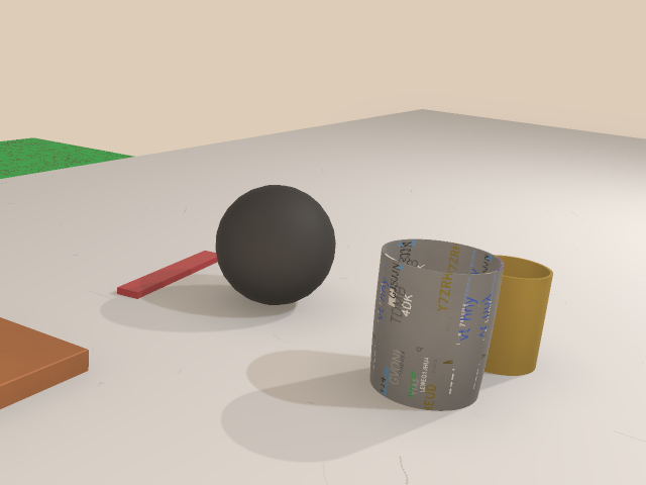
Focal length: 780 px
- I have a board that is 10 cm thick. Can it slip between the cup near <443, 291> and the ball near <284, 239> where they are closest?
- No
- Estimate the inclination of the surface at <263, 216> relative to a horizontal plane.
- ~50°
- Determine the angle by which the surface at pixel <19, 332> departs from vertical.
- ~90°
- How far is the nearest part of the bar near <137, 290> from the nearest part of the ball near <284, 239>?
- ~3 cm
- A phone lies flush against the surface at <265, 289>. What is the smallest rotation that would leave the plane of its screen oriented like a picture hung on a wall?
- ~31°
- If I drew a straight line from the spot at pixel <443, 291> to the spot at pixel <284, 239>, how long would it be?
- ~11 cm
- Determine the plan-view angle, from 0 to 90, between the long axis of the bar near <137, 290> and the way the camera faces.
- ~21°
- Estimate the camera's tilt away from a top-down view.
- ~75°
